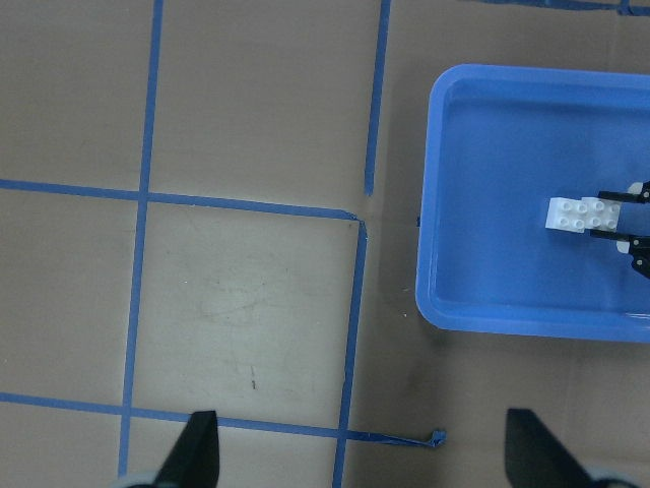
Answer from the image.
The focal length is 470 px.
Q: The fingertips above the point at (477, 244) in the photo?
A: no
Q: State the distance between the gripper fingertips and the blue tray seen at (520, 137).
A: 41.8 cm
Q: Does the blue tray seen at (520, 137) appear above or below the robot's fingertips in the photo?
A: above
